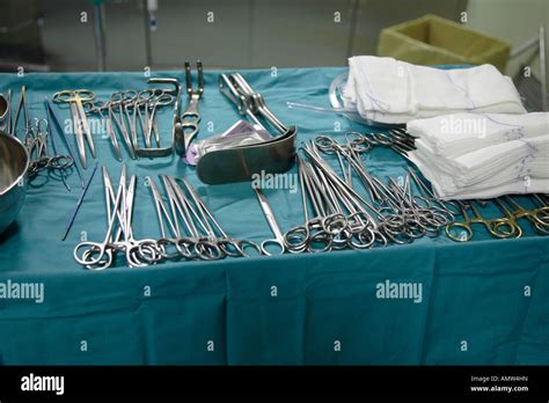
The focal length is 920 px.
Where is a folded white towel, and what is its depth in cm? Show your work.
Location: (424, 90)
Edges: (345, 86), (517, 93)
Span in the image = √((517 - 345)² + (93 - 86)²) = 172 px
Physical span ≈ 37.1 cm
Depth = focal length × physical span / span in the image = 920 × 37.1 / 172 = 198.4 cm
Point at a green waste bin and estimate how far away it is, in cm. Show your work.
Location: (441, 44)
Edges: (380, 37), (510, 51)
Span in the image = √((510 - 380)² + (51 - 37)²) = 131 px
Physical span ≈ 36.8 cm
Depth = focal length × physical span / span in the image = 920 × 36.8 / 131 = 258.4 cm
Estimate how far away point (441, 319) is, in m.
1.699
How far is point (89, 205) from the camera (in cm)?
167.4
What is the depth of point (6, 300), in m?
1.536
